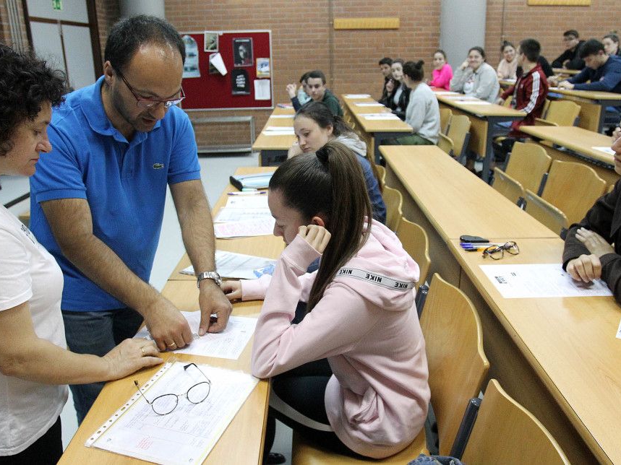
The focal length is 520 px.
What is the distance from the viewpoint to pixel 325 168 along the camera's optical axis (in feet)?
4.27

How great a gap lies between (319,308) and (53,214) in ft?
2.19

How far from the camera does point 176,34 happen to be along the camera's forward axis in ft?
4.20

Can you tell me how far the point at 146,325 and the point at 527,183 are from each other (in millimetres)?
2712

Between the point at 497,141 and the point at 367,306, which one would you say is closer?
the point at 367,306

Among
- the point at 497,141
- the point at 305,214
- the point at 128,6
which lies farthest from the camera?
the point at 128,6

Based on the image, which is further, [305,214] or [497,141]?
[497,141]

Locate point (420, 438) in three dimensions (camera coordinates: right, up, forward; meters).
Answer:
(0.29, -0.55, 1.38)

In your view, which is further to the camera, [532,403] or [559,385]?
[532,403]

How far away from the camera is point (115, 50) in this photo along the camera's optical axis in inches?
48.3

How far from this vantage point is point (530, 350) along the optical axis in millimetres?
1287

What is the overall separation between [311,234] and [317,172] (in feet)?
0.53

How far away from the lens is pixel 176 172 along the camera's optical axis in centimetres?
158

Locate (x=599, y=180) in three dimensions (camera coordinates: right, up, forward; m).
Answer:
(1.39, 0.25, 2.48)

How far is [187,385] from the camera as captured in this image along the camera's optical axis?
45.1 inches

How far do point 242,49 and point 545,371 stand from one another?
25.4 feet

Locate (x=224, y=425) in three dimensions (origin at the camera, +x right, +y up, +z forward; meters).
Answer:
(-0.17, -0.38, 1.03)

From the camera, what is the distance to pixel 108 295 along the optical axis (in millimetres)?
1469

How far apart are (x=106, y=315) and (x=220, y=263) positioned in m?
0.46

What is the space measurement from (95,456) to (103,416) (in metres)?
0.11

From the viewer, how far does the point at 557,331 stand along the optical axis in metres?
1.36

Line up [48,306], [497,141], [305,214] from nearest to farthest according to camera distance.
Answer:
1. [48,306]
2. [305,214]
3. [497,141]

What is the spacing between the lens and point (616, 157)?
1.63 metres
